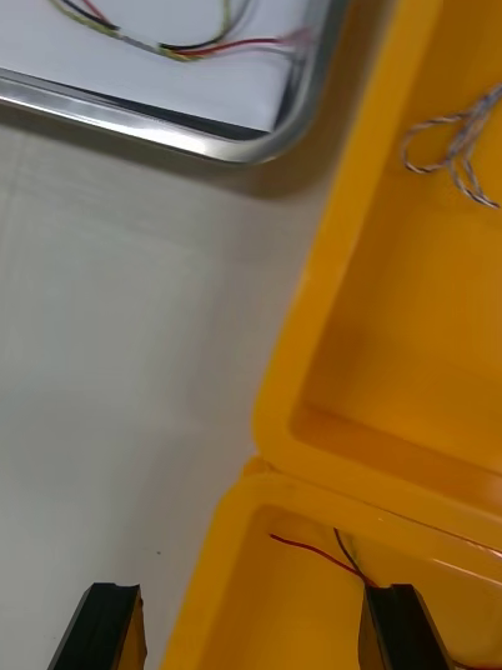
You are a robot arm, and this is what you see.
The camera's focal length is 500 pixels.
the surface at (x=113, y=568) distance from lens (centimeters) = 28.6
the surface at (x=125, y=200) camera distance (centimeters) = 27.7
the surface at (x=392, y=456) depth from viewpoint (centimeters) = 23.6
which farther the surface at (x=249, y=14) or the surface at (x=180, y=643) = surface at (x=249, y=14)
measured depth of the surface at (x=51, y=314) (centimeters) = 28.2
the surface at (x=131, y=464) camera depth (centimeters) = 28.2
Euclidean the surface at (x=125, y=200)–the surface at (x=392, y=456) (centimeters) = 19.6
